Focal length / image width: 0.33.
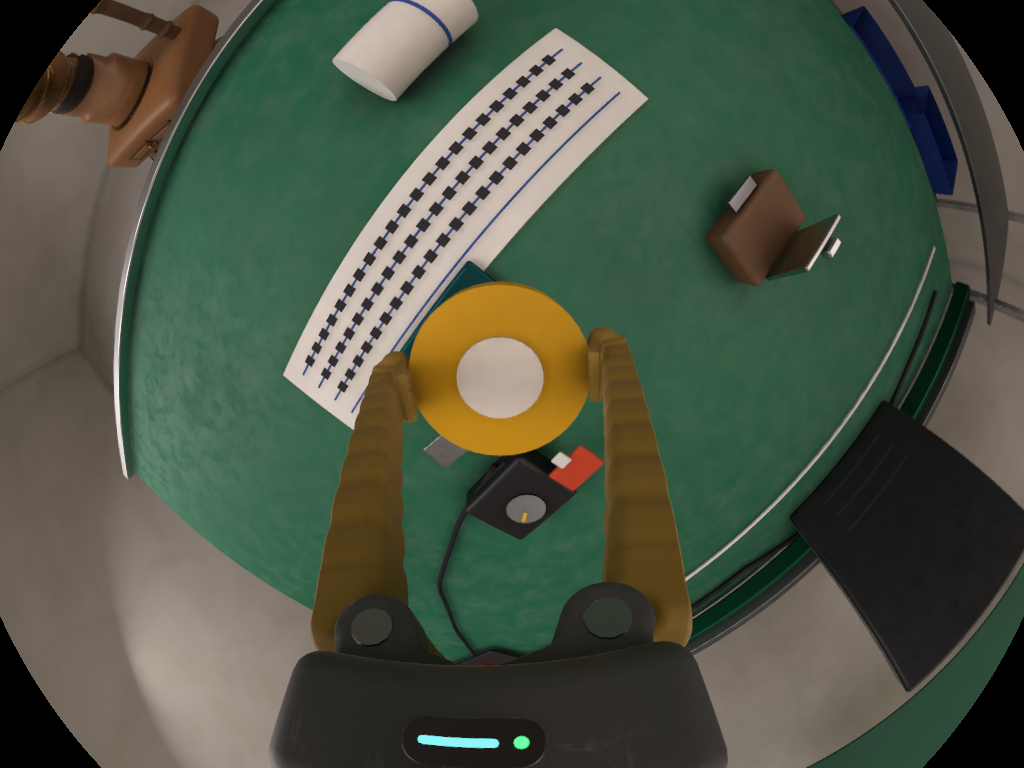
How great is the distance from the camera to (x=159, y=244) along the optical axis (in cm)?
31.5

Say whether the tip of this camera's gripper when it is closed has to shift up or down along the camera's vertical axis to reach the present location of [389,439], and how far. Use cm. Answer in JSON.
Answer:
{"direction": "down", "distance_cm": 3.5}

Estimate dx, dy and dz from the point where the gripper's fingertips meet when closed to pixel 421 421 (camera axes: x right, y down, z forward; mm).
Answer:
(-116, 63, 218)

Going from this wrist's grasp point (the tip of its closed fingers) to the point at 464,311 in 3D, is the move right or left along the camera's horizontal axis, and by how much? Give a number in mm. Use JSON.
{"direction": "left", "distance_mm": 20}

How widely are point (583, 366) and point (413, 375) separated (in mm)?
111

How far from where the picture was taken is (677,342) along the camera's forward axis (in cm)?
41.7

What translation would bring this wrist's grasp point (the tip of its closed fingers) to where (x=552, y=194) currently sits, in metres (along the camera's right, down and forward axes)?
(0.055, -0.205, 0.111)

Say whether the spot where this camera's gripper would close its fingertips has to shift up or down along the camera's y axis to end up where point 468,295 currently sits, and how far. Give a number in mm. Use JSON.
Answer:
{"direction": "up", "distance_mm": 41}

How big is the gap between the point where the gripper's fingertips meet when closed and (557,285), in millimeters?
196

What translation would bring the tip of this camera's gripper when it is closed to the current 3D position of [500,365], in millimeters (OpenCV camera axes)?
(1, 0, -20)

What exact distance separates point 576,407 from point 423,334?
0.112 m

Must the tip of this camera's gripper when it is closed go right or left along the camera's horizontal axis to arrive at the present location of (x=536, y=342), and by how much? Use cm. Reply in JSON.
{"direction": "right", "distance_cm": 2.4}

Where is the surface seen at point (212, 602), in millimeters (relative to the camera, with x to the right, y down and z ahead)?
(-1688, 1231, 1080)

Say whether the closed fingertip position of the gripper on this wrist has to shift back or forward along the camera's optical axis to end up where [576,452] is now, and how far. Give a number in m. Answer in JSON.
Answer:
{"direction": "forward", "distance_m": 0.171}

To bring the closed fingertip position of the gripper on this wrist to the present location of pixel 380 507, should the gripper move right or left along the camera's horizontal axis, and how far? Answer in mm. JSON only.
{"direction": "left", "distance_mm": 32}

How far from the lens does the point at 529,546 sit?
1.824ft

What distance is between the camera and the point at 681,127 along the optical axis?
30.4 cm

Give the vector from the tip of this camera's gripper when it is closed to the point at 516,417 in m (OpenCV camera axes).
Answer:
(0.011, 0.035, -0.004)

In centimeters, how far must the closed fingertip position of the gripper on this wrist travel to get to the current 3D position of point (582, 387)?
5.8

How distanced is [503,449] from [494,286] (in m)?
0.114
